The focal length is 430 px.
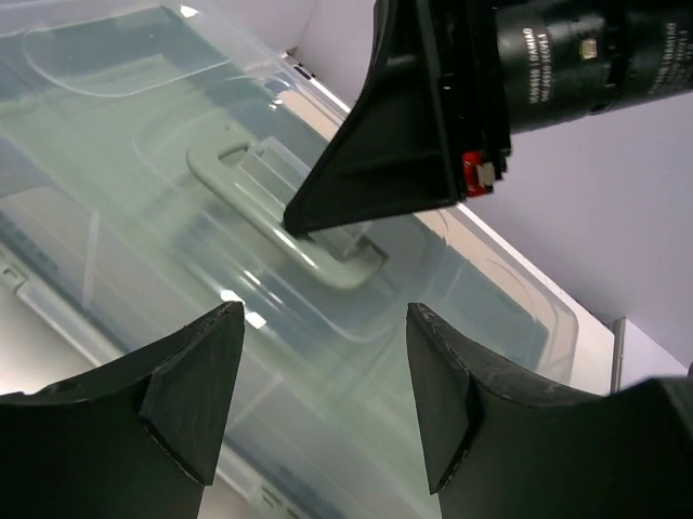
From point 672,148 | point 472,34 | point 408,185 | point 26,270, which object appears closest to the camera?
point 472,34

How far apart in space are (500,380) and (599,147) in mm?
662

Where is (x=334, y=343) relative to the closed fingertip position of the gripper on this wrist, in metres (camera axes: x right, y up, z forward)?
(0.003, -0.022, 0.058)

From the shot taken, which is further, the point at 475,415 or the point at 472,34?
the point at 472,34

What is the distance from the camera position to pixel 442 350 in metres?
0.097

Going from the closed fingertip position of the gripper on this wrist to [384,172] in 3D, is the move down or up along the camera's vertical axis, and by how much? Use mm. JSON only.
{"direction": "up", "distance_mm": 57}

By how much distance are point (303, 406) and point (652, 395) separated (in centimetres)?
17.9

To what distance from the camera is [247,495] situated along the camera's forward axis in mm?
242

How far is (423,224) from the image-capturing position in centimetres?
27.3

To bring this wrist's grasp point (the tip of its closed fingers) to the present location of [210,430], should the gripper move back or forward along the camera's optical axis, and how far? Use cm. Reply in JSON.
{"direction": "back", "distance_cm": 3.6}

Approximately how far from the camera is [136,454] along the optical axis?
0.073 meters

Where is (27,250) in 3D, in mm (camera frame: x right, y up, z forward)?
(-180, 8, 244)

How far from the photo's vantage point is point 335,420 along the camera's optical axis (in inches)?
7.82

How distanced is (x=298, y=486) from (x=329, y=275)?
12.8cm

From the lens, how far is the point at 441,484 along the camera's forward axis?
3.82 inches

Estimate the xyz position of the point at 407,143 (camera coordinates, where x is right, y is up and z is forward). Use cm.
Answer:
(3.0, 5.2, 18.2)

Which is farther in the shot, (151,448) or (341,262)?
(341,262)

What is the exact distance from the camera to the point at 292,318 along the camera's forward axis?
8.20 inches

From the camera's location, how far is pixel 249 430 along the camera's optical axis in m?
0.236

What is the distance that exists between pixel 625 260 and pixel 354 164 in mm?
676

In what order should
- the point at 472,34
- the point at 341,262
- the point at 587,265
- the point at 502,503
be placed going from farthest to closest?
1. the point at 587,265
2. the point at 341,262
3. the point at 472,34
4. the point at 502,503

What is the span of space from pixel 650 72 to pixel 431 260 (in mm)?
135

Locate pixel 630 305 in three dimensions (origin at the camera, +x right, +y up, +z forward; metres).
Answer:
(0.503, -0.072, 0.723)

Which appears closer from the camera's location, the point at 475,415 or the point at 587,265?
the point at 475,415

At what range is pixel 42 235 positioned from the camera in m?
0.235

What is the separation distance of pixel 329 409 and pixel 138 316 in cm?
11.7

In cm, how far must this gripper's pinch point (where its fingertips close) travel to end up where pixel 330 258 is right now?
7.7
